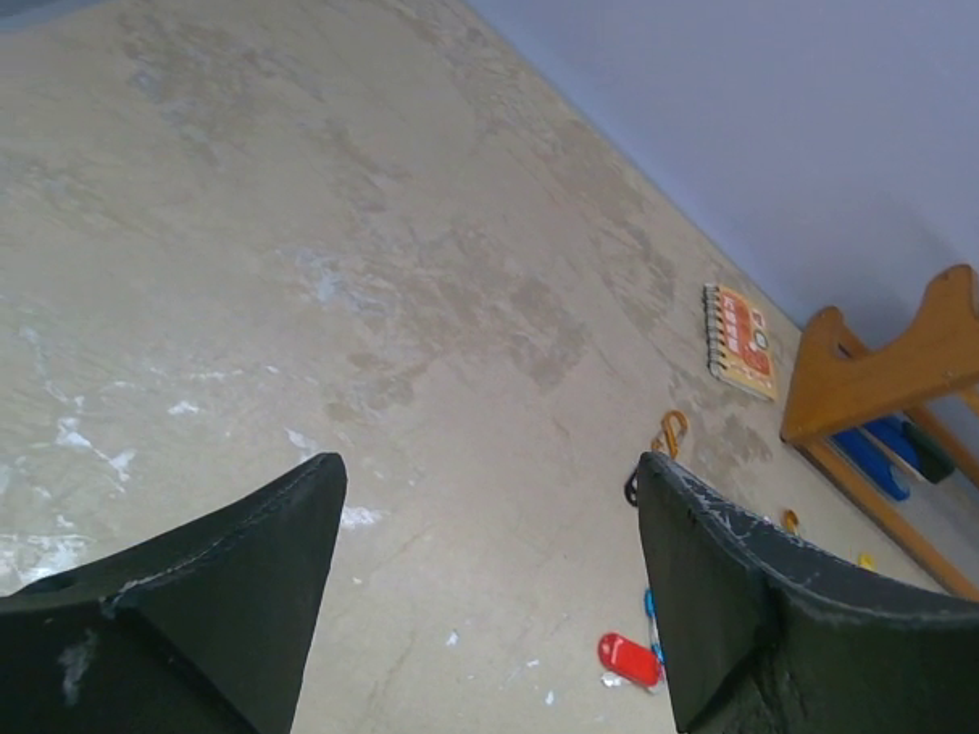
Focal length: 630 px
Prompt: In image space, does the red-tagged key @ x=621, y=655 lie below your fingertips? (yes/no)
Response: Yes.

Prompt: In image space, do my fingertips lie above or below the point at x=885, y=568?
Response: Above.

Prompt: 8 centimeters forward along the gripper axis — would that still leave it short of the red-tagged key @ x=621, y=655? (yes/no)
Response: No.

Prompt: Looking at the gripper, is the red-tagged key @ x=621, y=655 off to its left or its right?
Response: Right.

